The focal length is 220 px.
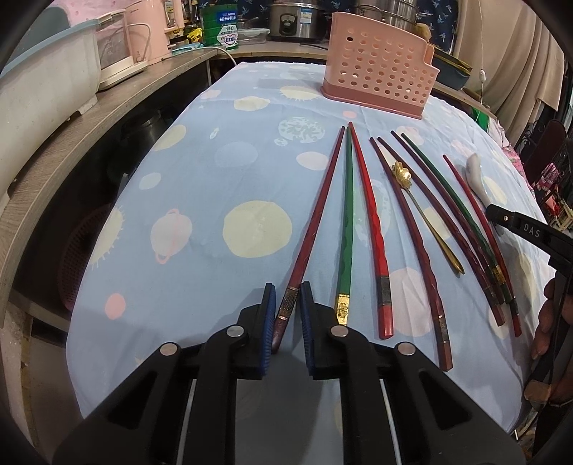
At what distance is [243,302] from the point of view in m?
0.120

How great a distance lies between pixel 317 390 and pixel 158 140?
11.35 inches

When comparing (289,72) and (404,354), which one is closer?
(404,354)

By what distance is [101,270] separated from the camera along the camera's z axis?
0.400 feet

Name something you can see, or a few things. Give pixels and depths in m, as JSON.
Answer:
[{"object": "chopsticks", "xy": [374, 226], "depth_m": 0.153}]

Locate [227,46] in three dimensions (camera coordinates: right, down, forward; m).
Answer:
(-0.197, -0.609, 0.511)

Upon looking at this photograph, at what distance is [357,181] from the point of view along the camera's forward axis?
0.182m

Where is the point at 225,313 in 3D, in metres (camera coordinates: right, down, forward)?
(-0.035, 0.046, 0.116)

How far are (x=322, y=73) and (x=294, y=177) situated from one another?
35.8cm

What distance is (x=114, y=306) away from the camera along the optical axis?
0.357ft

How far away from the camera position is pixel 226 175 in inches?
6.98

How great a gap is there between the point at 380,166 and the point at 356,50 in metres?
0.190

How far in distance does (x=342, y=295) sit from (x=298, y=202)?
3.02 inches

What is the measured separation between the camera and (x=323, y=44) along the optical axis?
0.680m

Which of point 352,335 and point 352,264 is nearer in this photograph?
point 352,335

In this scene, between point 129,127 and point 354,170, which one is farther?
point 129,127

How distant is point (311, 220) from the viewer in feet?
0.509

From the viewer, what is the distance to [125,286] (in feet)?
0.387
